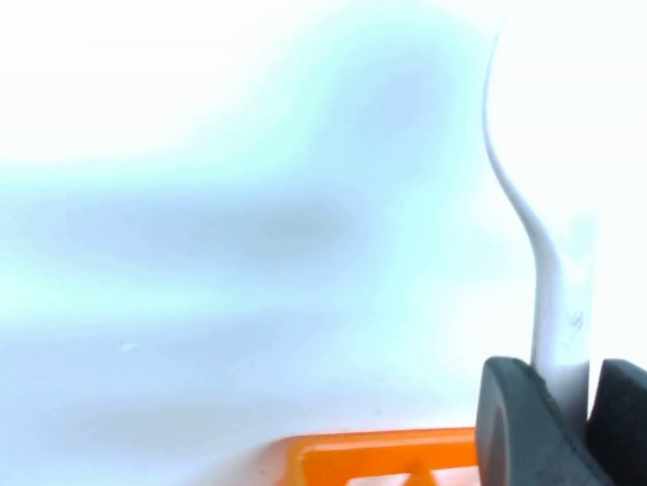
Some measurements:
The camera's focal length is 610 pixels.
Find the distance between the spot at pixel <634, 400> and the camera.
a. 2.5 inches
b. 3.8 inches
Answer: b
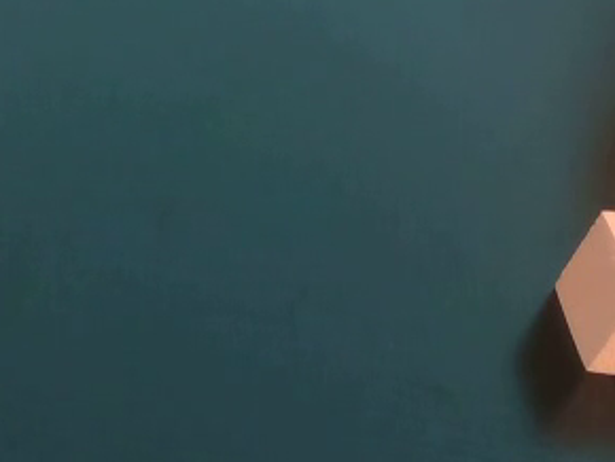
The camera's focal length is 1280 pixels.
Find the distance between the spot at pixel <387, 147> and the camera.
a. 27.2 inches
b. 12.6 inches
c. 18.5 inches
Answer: c
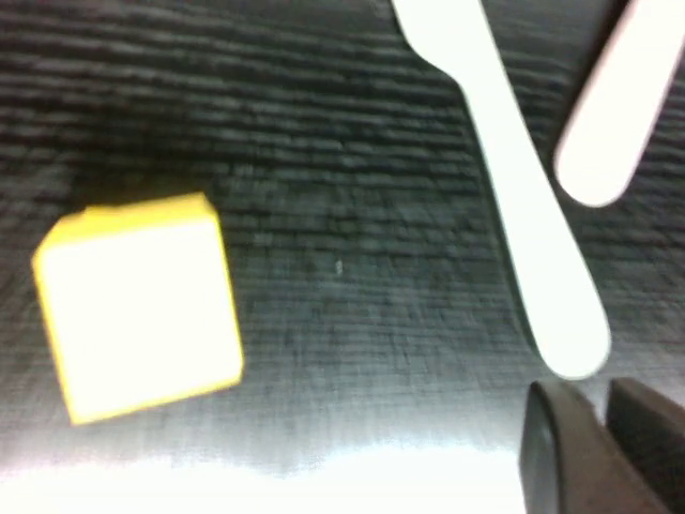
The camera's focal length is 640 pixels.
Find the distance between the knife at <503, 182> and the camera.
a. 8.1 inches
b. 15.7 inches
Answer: a
